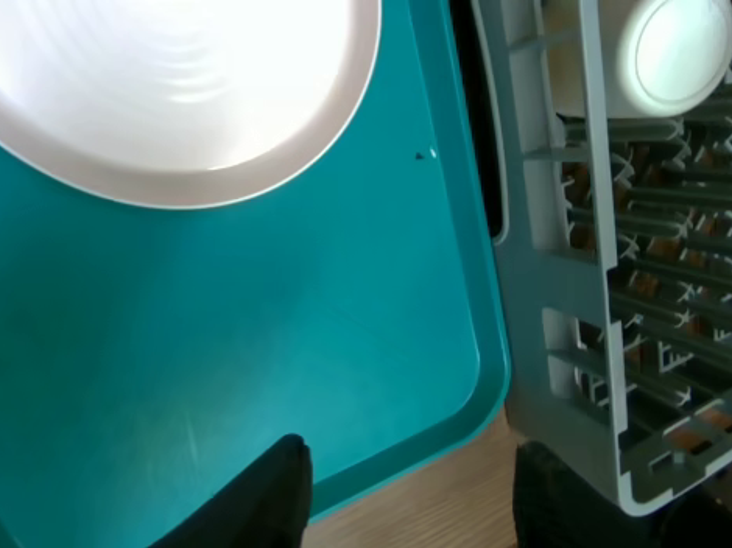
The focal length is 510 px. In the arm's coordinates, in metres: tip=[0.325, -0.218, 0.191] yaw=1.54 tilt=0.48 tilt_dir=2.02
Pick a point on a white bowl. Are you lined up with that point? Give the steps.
White bowl: pixel (172, 101)
Where the gripper would land: (256, 264)
Offset right in the image ≈ -0.033 m
Offset up in the image ≈ 0.080 m
Image right, in the arm's axes = (cos(yaw), sin(yaw)) = (cos(1.54), sin(1.54)) = (0.031, 1.000)
Image up, in the arm's axes = (-sin(yaw), cos(yaw)) = (-1.000, 0.031)
Move = offset right × image right + offset up × image up = -0.033 × (0.031, 1.000) + 0.080 × (-1.000, 0.031) = (-0.081, -0.031) m
Target = tip + move = (0.325, -0.218) + (-0.081, -0.031) = (0.244, -0.249) m
Distance to move = √((-0.081)² + (-0.031)²) = 0.087 m
Lined up (within 0.02 m)? 0.087 ≥ 0.02, so no
